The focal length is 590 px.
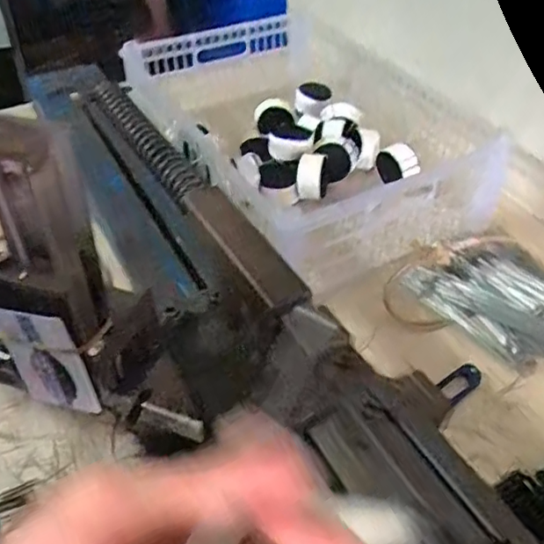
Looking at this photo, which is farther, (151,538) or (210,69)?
(210,69)

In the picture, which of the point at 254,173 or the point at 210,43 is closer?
the point at 254,173

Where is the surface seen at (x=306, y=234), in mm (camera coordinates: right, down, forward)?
(29, -32, 504)

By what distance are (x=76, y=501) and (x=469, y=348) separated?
423 millimetres

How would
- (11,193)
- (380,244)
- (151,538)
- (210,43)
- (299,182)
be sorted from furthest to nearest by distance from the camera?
1. (210,43)
2. (299,182)
3. (380,244)
4. (11,193)
5. (151,538)

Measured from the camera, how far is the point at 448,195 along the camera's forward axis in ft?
1.910

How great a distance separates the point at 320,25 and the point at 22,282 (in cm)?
60.7

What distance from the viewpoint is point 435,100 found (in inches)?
25.89

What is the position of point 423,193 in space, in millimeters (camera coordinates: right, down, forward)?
(142, -74, 553)

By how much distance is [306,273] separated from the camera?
527 millimetres

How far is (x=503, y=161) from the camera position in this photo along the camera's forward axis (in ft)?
1.975

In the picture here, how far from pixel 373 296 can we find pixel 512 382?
0.157 metres

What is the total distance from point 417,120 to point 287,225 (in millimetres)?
276

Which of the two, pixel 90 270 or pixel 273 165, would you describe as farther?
pixel 273 165

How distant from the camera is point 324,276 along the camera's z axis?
21.29 inches

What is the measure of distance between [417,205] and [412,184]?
0.111 feet

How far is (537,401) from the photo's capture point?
0.490m

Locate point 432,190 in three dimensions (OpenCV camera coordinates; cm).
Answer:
(15.3, -7.8, 55.9)

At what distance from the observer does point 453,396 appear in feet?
1.618

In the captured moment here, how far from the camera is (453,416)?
1.565 ft

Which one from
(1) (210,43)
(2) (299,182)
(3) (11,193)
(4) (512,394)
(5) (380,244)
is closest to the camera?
(3) (11,193)

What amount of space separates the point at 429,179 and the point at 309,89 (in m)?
0.302

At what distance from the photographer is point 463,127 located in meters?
0.619
